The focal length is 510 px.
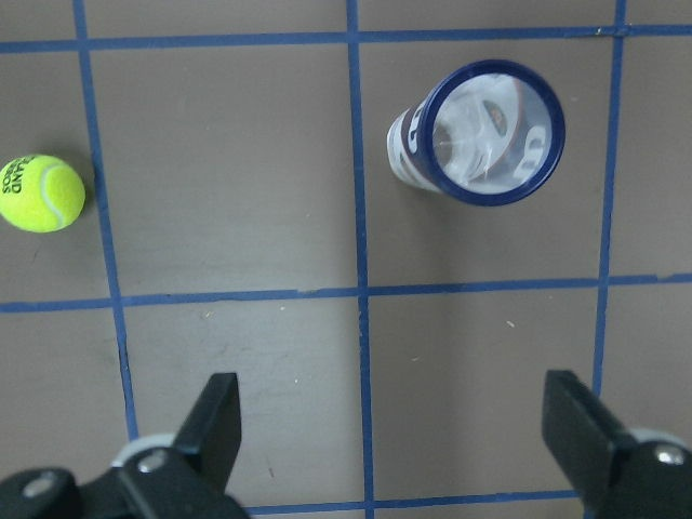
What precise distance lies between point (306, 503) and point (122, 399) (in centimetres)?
22.1

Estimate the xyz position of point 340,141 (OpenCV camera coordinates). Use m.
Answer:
(-0.014, -0.108, 0.468)

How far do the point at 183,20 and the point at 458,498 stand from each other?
21.60 inches

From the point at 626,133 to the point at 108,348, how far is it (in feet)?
1.78

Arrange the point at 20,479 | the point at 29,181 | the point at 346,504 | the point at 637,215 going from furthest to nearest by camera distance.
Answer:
the point at 346,504
the point at 637,215
the point at 29,181
the point at 20,479

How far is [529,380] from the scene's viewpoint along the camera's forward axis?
522mm

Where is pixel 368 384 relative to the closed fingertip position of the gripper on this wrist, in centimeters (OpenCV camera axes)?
(0.2, 9.1, 35.7)

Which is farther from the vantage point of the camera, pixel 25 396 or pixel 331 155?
pixel 25 396

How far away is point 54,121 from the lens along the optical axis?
17.91 inches

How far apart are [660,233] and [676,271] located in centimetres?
4.5

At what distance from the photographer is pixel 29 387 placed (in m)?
0.50

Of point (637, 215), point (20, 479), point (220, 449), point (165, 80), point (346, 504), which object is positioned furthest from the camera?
point (346, 504)

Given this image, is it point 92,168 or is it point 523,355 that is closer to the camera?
point 92,168

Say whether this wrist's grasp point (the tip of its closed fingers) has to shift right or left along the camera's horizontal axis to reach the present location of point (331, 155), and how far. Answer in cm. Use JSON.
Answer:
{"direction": "left", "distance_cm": 3.3}

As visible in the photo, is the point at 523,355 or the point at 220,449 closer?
the point at 220,449

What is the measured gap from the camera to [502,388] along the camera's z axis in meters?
0.52

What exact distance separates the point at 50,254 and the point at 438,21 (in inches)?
16.53

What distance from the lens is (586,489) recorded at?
117 mm

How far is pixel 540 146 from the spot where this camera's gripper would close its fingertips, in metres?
0.17

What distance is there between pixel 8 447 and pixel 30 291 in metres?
0.17

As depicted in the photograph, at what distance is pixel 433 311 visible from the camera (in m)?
0.50

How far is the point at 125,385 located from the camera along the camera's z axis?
507 millimetres

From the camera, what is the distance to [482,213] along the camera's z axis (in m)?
0.49

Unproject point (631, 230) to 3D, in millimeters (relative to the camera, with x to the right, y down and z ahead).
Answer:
(271, -26, 494)

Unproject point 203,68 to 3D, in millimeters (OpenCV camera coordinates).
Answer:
(-135, -169, 451)

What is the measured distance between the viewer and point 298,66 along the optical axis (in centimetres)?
45.4

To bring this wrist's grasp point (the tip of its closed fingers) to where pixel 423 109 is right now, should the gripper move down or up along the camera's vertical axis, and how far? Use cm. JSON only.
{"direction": "up", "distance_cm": 11.9}
